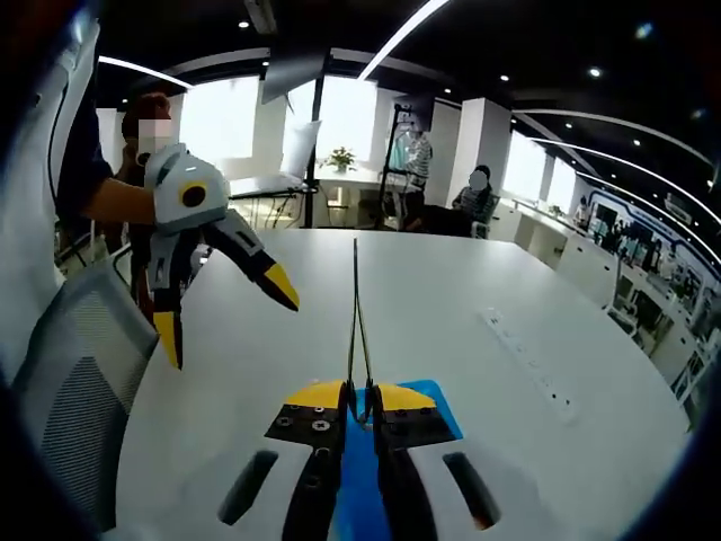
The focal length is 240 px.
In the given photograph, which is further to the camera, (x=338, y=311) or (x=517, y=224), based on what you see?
(x=517, y=224)

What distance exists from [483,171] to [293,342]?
2393 mm

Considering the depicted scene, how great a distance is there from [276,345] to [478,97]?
459.2 cm

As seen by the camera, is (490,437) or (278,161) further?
(278,161)

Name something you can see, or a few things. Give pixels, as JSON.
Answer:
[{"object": "tweezers", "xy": [355, 306]}]

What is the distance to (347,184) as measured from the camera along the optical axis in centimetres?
217.8

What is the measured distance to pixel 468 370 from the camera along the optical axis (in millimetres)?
306

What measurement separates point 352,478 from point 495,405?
0.676 ft

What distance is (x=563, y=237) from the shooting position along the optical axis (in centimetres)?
210.4

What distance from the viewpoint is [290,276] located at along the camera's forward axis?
1.559 ft

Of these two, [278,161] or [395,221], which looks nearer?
[395,221]

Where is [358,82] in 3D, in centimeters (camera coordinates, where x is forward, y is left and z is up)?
(307.7, 6.6, 331.0)

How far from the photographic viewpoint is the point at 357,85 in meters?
3.09

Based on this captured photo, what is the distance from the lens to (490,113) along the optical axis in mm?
2881

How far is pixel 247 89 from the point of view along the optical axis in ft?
9.01

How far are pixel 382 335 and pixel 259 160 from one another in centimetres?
412.7

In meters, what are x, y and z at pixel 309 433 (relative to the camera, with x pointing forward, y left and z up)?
(0.063, 0.017, -0.050)

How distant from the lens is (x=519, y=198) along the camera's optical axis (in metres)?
3.98
